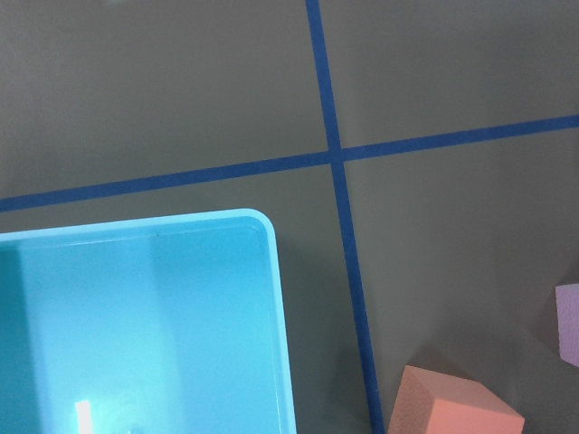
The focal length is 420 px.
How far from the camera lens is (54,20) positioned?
31.6cm

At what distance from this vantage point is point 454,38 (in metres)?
0.33

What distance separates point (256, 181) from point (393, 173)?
107mm

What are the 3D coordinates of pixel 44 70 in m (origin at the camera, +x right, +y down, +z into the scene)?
(-0.185, -0.112, 0.317)

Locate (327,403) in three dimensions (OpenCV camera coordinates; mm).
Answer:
(30, 146, 332)

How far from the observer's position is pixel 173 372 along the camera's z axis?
12.60 inches

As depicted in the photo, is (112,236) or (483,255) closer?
(112,236)

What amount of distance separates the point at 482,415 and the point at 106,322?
27.0 cm

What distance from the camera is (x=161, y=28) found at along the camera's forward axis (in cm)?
32.0

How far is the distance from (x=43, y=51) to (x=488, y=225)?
1.213 feet

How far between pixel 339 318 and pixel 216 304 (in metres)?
0.10

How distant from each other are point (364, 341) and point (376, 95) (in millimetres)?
193

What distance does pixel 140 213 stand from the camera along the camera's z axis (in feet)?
1.06

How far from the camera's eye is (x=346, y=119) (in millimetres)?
326

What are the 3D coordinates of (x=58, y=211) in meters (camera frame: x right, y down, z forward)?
(-0.177, -0.006, 0.321)

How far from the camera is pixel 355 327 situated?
332 mm

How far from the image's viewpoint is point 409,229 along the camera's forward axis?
1.080 feet

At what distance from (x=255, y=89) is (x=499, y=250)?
231mm

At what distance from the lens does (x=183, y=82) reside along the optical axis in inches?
12.66
